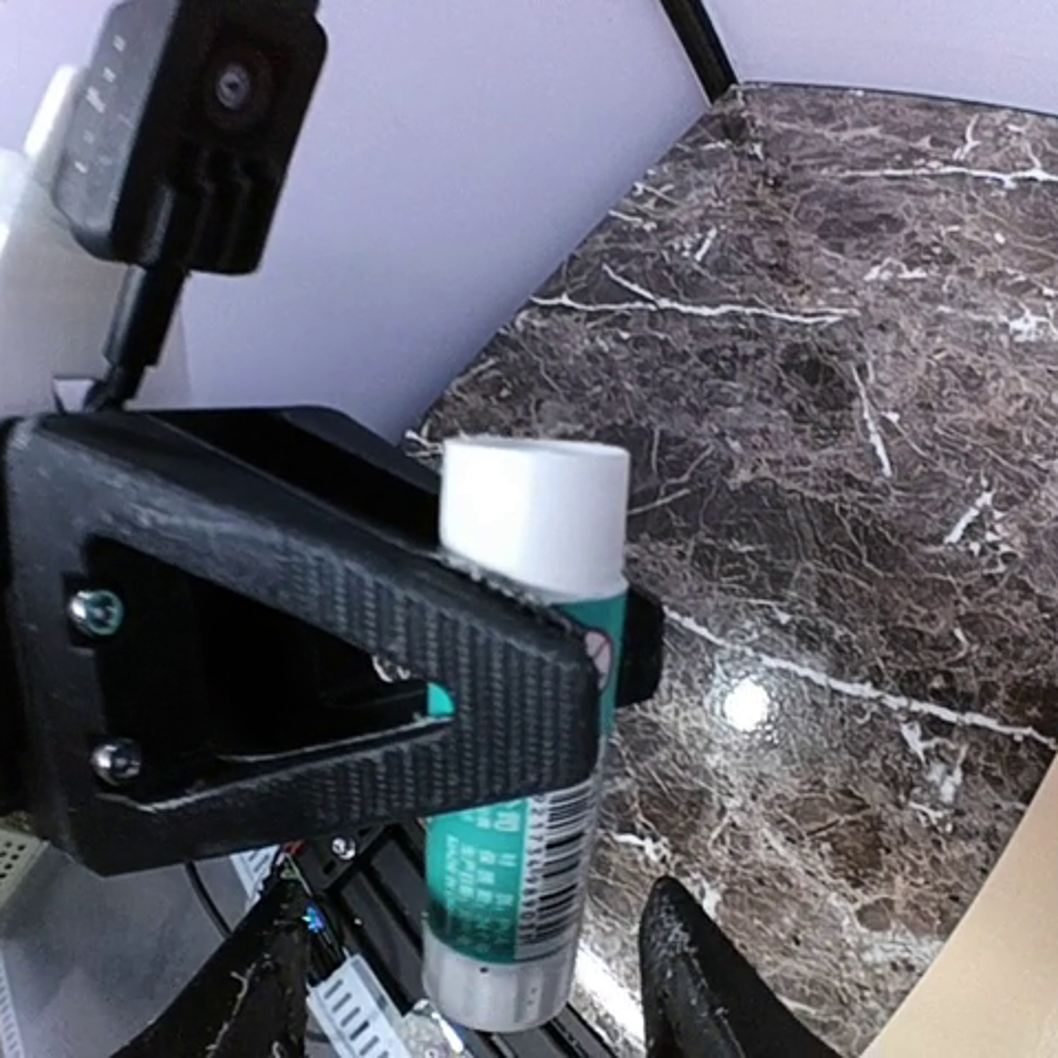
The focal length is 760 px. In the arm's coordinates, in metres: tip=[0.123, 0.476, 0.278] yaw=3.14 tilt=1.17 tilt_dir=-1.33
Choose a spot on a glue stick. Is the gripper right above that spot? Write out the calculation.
Glue stick: at (532, 508)
Going straight down, the gripper lands at: (474, 914)
Gap right in the image ~ 0.028 m
Gap up in the image ~ 0.035 m
Image right, in the arm's axes = (cos(yaw), sin(yaw)) = (cos(3.14), sin(3.14)) = (-1.000, 0.002)
Image up, in the arm's axes = (-sin(yaw), cos(yaw)) = (-0.002, -1.000)
Move = gap right * image right + gap up * image up = 0.028 * (-1.000, 0.002) + 0.035 * (-0.002, -1.000) = (-0.028, -0.035) m
Goal = tip + move = (0.123, 0.476) + (-0.028, -0.035) = (0.095, 0.441) m
Length of the move = sqrt((-0.028)**2 + (-0.035)**2) = 0.045 m
Lined up (within 0.02 m)? 0.045 >= 0.02, so no
